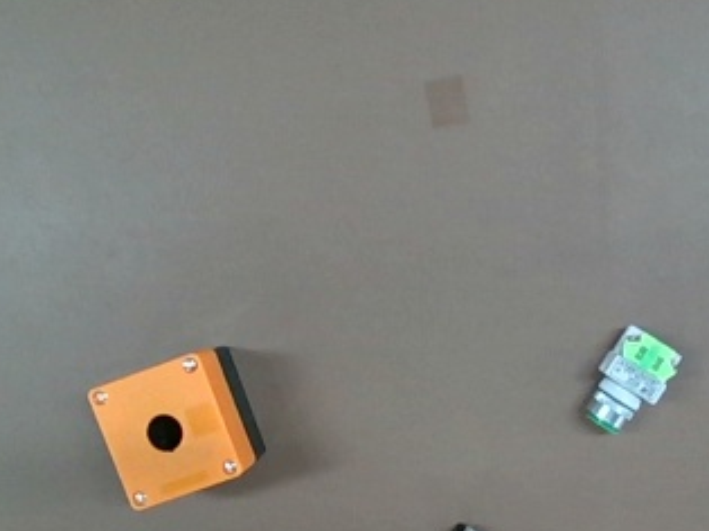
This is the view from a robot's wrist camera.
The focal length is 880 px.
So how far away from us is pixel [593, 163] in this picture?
54.6 cm
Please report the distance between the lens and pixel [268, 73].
57.1 cm
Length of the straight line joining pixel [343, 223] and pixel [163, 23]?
16.8 cm
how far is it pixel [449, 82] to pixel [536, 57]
5.6 cm
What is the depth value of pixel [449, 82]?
55.7 cm
